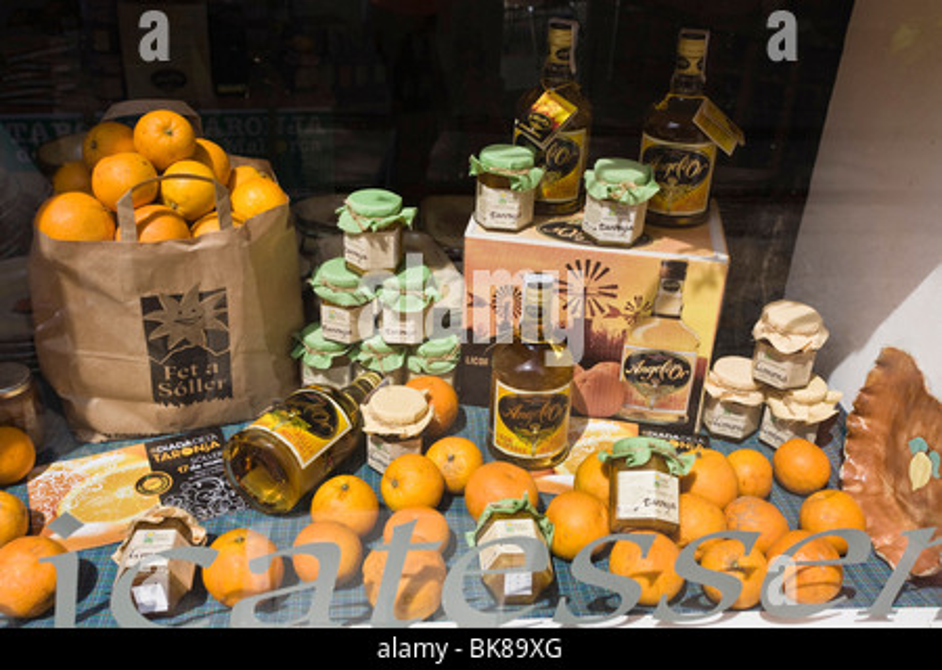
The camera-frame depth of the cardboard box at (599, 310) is 1.65 metres.
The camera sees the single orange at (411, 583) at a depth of 1.37 metres.
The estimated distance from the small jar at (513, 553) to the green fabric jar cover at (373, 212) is 0.49 metres.
